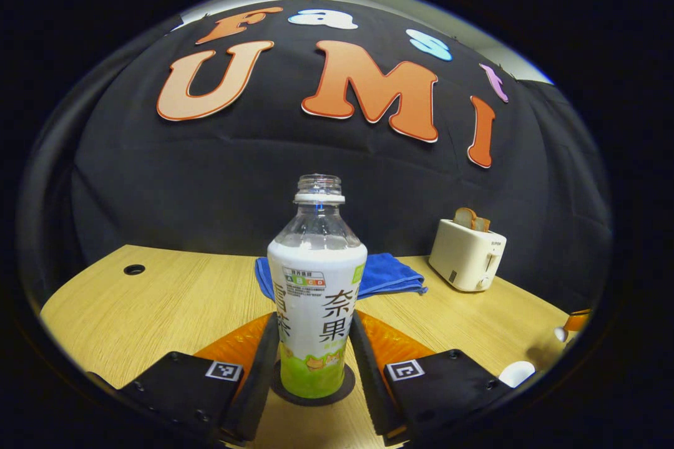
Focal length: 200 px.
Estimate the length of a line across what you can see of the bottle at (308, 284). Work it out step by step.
Physical size ≈ 4.9 cm
Opposite edges: (271, 277), (357, 294)
Size in pixels = √((357 - 271)² + (294 - 277)²) = 88 px
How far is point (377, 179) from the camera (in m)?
0.475
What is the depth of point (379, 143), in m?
0.436
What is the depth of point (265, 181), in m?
0.442
